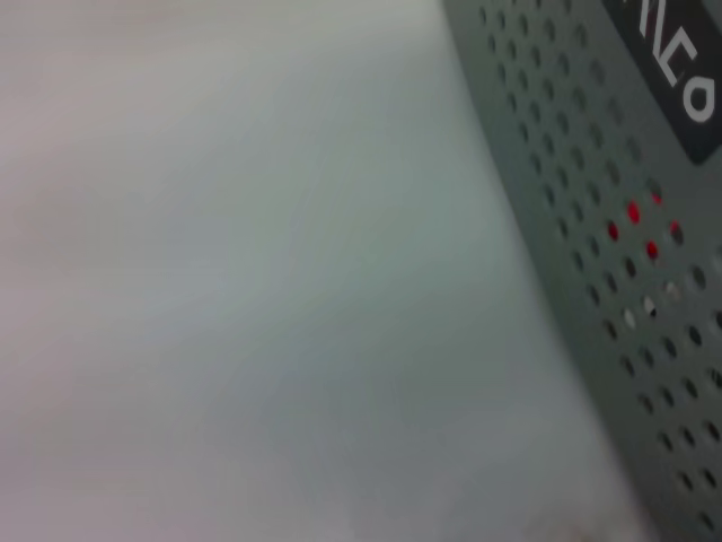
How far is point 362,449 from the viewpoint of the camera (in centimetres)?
19.9

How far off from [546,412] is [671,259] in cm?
7.7

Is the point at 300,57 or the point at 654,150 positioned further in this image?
the point at 300,57

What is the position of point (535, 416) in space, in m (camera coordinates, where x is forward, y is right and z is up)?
(0.206, 0.050, -0.042)

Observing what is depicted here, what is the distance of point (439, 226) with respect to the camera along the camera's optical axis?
0.224m

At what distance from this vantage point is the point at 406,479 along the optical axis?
19.7 centimetres

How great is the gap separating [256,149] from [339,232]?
40mm

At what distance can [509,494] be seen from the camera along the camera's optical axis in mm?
198

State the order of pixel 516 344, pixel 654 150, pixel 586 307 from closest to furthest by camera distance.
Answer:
pixel 654 150 → pixel 586 307 → pixel 516 344

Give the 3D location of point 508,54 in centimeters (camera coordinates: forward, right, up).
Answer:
(19.4, 3.9, 6.2)

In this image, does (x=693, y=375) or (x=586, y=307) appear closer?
(x=693, y=375)

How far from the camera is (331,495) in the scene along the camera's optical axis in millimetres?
194

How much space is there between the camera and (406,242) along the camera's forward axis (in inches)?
8.72

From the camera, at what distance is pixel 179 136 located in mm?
227

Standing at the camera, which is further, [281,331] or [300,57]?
[300,57]

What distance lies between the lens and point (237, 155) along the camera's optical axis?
0.227 meters

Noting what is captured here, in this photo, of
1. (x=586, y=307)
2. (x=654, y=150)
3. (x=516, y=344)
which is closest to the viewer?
(x=654, y=150)

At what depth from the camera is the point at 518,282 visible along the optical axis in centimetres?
22.0

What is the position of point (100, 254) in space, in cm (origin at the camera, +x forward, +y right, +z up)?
(21.2, -8.2, 0.6)

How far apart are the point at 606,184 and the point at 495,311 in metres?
0.066

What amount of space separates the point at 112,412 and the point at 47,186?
2.98 inches

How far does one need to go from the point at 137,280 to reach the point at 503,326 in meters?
0.114

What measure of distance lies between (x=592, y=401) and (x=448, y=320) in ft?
0.158
